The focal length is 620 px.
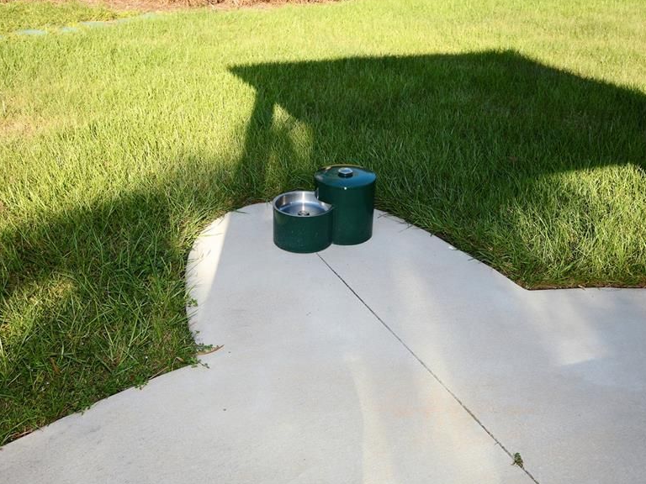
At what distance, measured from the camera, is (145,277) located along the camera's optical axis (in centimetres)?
284

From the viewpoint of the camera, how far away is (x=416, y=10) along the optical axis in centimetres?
941

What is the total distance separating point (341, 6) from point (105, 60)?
4636 mm

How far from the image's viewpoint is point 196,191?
3548mm

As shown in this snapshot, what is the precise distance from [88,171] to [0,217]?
62 centimetres

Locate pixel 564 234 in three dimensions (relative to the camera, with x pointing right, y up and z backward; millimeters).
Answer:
(1208, 41, -3104)

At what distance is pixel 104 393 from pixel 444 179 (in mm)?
2378

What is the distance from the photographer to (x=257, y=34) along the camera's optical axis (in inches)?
295

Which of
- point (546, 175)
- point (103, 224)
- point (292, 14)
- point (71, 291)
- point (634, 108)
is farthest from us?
point (292, 14)

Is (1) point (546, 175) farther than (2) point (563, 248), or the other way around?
(1) point (546, 175)

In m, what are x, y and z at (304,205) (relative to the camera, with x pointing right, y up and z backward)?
(-0.10, 0.19, -3.28)

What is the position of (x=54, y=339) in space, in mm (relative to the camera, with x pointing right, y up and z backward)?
(-1027, -371, -2372)

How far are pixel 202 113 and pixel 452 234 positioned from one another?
95.7 inches

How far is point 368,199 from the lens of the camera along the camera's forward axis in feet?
10.1

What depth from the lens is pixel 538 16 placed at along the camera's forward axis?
29.6ft

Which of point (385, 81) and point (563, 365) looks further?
point (385, 81)

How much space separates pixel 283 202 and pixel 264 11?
22.1 ft

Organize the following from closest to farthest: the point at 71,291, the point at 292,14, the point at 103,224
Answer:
the point at 71,291 < the point at 103,224 < the point at 292,14

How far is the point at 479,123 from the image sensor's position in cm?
473

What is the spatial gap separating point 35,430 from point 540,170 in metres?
3.10

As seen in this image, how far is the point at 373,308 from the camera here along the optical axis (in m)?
2.61

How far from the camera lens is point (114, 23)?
26.4 ft

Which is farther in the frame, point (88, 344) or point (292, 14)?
point (292, 14)
